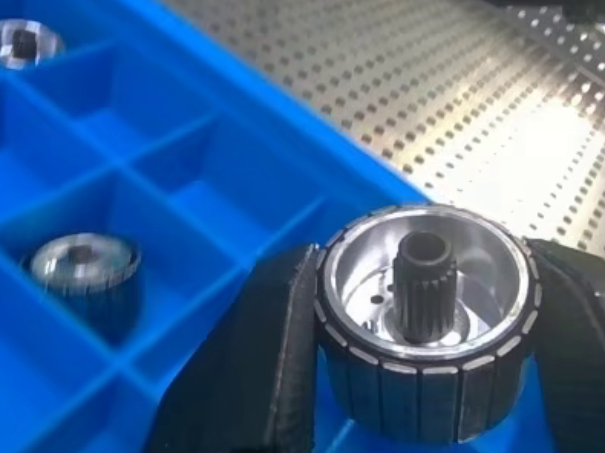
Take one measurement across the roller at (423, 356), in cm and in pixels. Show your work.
Real size ≈ 3.9 cm
Opposite edges: (417, 442), (435, 205)
Apparent size = sqrt((435 - 417)^2 + (442 - 205)^2) = 238 px
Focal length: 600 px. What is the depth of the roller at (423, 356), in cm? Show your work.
Depth = focal length * real size / apparent size = 600 * 3.9 / 238 = 9.8 cm
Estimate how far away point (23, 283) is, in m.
0.157
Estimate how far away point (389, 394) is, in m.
0.087
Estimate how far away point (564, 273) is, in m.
0.085
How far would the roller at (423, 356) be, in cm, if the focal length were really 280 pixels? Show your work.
Depth = focal length * real size / apparent size = 280 * 3.9 / 238 = 4.6 cm
